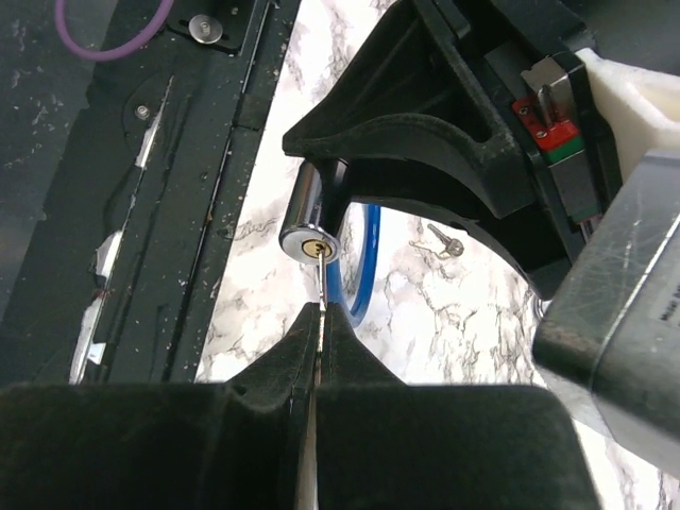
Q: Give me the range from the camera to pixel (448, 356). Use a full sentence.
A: From where the picture was taken, pixel (448, 356) is about 15.8 inches away.
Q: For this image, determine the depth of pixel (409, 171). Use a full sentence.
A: Pixel (409, 171) sits 6.6 inches from the camera.
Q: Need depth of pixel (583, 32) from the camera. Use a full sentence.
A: From the viewpoint of this photo, pixel (583, 32) is 3.5 inches away.
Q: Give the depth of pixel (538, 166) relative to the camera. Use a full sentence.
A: From where the picture was taken, pixel (538, 166) is about 3.6 inches away.
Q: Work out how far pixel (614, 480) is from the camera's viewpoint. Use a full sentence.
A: The z-distance from the camera to pixel (614, 480) is 16.8 inches.
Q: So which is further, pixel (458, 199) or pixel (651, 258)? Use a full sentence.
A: When pixel (458, 199) and pixel (651, 258) are compared by camera distance, the farther is pixel (458, 199).
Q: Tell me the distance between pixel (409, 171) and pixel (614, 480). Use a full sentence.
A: Going straight from pixel (409, 171) to pixel (614, 480) covers 17.7 inches.
